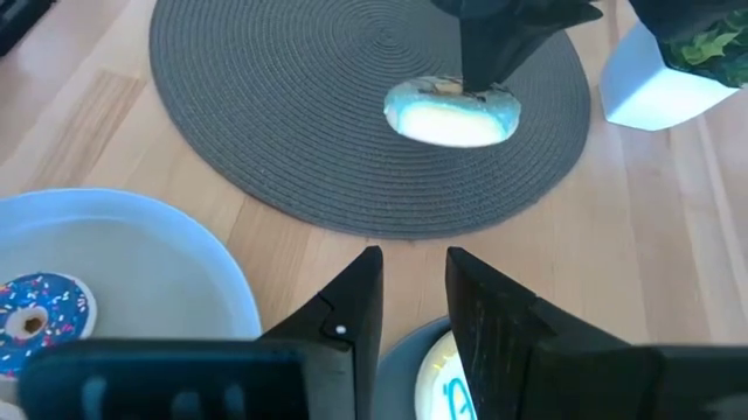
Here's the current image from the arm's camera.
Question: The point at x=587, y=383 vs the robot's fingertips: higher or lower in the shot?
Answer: lower

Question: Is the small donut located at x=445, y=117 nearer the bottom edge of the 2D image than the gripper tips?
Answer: no

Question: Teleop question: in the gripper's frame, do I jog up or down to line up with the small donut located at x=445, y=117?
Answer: up

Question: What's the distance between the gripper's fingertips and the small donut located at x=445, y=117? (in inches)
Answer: 4.7 inches

